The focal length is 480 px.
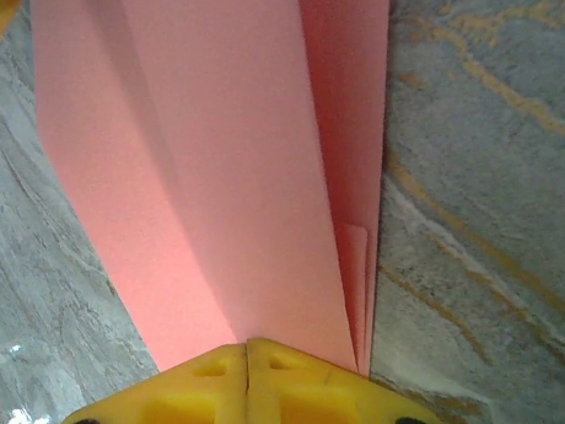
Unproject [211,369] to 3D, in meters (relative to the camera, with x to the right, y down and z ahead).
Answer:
(-0.012, 0.026, 0.082)

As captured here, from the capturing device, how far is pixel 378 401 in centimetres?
7.1

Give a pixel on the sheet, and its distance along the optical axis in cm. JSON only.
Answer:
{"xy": [219, 135], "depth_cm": 8.1}

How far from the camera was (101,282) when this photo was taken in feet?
0.43

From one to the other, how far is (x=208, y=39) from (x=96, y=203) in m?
0.06

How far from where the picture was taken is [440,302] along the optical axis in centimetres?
6.8

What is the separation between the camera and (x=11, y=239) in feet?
0.56

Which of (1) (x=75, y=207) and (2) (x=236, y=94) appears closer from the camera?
(2) (x=236, y=94)

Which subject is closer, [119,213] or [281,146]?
[281,146]

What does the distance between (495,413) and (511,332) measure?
1.3cm

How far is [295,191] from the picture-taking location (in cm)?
7.4

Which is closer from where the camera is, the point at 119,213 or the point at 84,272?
the point at 119,213

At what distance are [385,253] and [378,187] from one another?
10mm

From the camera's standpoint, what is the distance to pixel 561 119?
0.171 feet

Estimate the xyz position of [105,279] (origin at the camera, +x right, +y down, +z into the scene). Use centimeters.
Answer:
(-4.9, 1.9, 13.0)

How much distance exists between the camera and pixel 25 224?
0.16 meters

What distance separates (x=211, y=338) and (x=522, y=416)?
0.192ft

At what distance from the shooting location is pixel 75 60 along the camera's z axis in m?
0.11
